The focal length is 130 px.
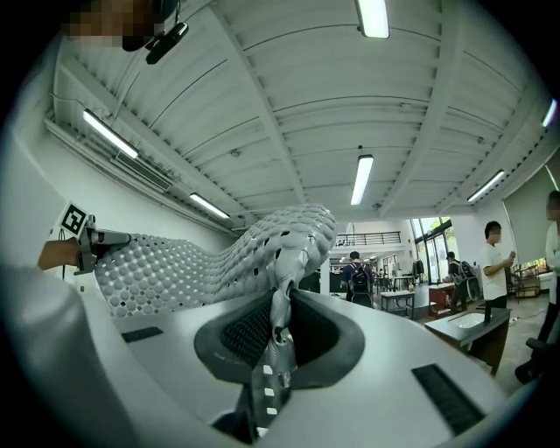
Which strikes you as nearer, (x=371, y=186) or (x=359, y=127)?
(x=359, y=127)

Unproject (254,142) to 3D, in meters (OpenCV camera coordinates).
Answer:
(-0.380, -1.128, 1.608)

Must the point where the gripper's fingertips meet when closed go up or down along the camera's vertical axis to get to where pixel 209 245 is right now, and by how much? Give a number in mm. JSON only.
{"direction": "down", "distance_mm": 633}

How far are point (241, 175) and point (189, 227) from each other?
7.824 ft

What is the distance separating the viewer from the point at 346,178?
2109 mm

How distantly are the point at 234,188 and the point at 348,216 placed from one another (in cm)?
285.7

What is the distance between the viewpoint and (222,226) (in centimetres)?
413.7

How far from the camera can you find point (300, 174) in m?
2.173

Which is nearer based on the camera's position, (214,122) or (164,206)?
(214,122)

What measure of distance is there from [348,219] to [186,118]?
376.8cm

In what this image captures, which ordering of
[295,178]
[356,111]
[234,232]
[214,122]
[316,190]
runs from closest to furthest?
1. [356,111]
2. [214,122]
3. [295,178]
4. [316,190]
5. [234,232]

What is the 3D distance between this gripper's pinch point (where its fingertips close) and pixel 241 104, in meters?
1.760

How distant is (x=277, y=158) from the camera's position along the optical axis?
187.1 centimetres

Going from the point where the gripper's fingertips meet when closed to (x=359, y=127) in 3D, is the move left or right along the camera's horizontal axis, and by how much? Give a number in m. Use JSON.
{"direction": "right", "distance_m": 0.932}

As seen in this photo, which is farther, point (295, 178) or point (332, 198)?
point (332, 198)

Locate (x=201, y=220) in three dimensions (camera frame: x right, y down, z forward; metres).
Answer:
(-2.286, -0.100, 3.406)

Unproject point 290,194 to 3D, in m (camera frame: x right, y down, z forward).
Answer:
(0.174, -0.637, 2.763)

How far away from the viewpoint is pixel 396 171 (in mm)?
1708

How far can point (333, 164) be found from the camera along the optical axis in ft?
6.172

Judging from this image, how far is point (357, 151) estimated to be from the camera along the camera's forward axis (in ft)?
5.157

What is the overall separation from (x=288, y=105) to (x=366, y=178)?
1.381 meters

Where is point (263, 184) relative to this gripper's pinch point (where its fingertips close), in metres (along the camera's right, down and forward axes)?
(-0.346, -0.840, 2.381)

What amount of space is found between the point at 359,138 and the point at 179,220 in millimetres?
4241

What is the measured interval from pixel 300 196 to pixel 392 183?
5.968ft

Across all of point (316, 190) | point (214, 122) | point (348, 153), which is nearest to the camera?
point (214, 122)

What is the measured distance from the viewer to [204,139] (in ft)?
4.994

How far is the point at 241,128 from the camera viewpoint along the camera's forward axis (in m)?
1.400
